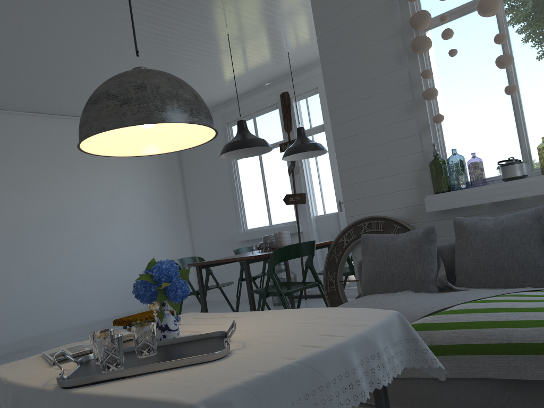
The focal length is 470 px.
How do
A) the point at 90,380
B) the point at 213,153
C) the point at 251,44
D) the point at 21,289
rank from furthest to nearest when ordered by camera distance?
the point at 213,153
the point at 21,289
the point at 251,44
the point at 90,380

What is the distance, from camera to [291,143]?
25.2ft

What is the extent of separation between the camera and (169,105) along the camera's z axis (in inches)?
72.4

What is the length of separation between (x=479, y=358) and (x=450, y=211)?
1.73 m

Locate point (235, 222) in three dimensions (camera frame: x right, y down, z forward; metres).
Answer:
(-0.69, 0.19, 8.85)

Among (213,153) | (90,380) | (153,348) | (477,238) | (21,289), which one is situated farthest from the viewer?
(213,153)

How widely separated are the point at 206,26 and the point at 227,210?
13.1 feet

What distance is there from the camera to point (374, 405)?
2.78 m

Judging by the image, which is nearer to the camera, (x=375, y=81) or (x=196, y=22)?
(x=375, y=81)

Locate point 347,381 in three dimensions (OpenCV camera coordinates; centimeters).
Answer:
(25, 56, 156)

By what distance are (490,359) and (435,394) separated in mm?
373

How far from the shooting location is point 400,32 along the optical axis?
4033 mm

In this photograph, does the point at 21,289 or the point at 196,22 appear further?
the point at 21,289

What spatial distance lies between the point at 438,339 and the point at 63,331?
6.64 meters

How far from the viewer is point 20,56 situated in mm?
5629

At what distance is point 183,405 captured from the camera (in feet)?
3.93

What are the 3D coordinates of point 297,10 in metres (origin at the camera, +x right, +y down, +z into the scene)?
(0.30, -2.38, 5.56)

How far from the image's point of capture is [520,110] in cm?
352

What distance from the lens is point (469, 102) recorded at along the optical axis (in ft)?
12.3

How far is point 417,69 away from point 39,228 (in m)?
6.23

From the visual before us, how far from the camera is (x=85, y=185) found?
8.18m

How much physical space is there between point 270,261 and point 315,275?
66 centimetres

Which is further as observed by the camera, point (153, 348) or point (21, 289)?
point (21, 289)
